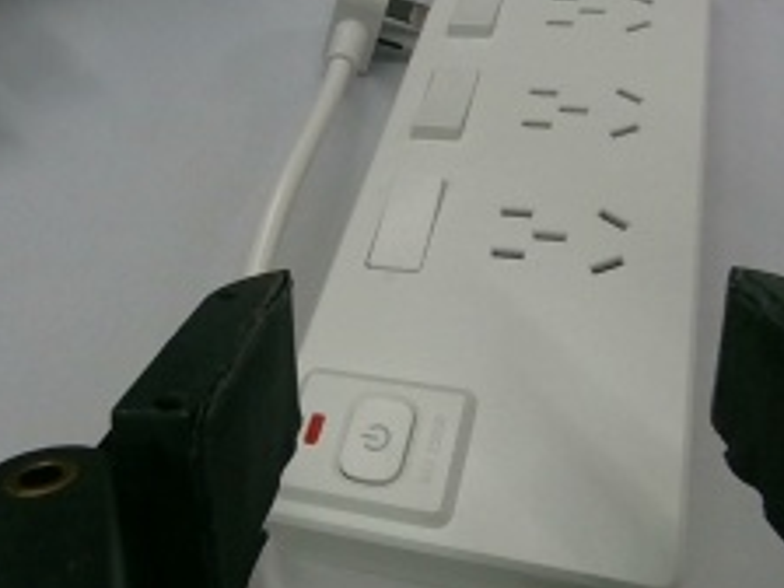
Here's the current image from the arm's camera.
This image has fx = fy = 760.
What's the span of the power button along its longest direction? Answer in cm.
=> 1.9 centimetres
Looking at the picture, what's the actual width of the power button? Answer in cm.
=> 1.3 centimetres
